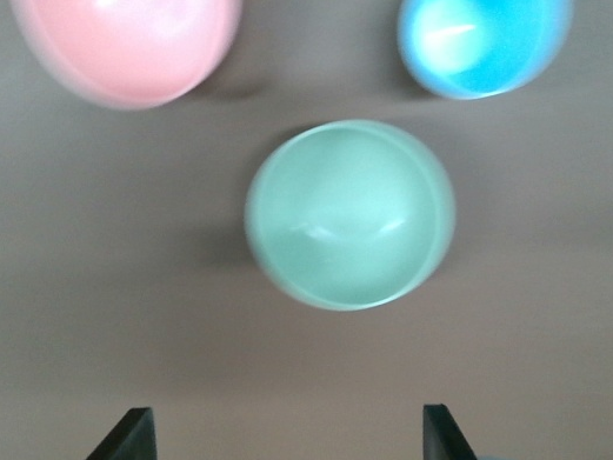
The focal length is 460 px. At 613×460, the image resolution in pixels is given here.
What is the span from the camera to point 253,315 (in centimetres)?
40.3

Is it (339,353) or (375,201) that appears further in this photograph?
(339,353)

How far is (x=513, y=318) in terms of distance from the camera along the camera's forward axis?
0.38 metres

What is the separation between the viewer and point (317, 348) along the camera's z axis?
406 millimetres

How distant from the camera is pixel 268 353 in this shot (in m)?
0.41

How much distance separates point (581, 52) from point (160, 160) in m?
0.32

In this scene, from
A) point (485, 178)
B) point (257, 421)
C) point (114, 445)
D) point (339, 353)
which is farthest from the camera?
point (257, 421)

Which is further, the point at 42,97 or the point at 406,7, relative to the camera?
the point at 42,97

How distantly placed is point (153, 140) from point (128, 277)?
125mm

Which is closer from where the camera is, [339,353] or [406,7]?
[406,7]

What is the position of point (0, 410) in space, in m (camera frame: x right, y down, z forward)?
(-0.317, 0.187, 0.472)

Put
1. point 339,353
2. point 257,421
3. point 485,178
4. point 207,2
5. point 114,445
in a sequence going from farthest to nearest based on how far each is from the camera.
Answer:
point 257,421 → point 339,353 → point 485,178 → point 207,2 → point 114,445

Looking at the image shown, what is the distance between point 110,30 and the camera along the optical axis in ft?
1.07

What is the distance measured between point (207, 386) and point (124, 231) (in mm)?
166

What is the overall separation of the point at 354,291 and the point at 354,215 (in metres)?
0.06

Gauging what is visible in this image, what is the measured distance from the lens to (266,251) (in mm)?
338

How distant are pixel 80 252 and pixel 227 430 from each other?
22.0 cm

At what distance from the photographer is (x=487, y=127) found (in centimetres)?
33.1

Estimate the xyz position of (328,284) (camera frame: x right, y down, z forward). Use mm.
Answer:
(17, 42, 347)

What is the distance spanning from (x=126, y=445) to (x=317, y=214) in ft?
0.80

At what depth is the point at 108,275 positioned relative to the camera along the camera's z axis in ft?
1.33

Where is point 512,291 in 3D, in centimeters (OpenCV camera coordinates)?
(17.0, 5.1, 36.8)

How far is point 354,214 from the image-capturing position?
13.78 inches
